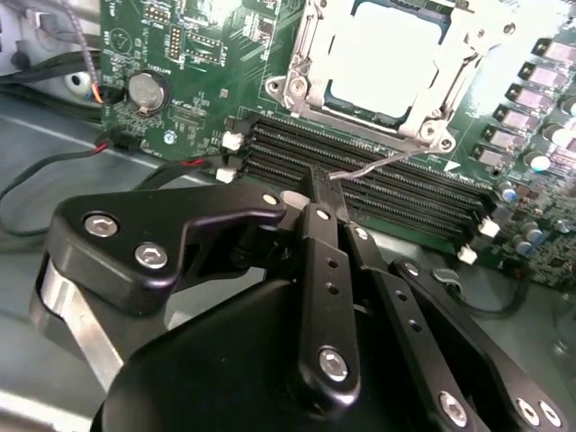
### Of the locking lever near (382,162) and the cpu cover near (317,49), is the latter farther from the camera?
no

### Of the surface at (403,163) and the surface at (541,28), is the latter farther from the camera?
no

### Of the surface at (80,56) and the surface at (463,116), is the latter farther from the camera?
no

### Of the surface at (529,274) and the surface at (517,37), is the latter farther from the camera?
no

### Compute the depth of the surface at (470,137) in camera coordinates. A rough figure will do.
18 cm

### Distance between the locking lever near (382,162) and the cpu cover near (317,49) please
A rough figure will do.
7 cm

